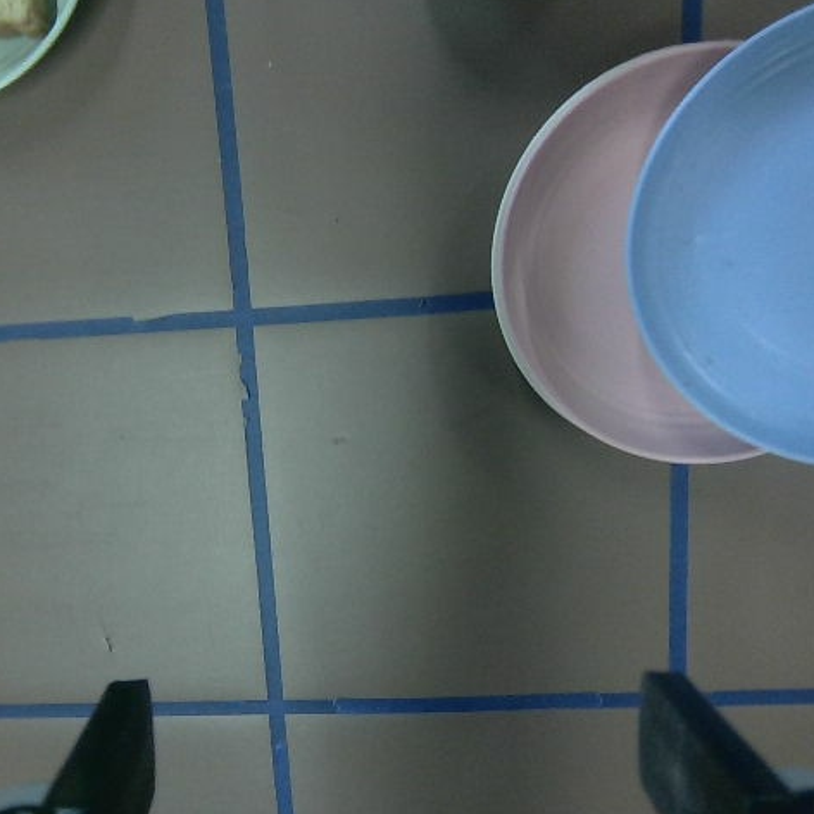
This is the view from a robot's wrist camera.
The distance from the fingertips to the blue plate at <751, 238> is 36.1 cm.
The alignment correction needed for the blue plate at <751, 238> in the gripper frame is 20.9 cm right and 11.8 cm up.
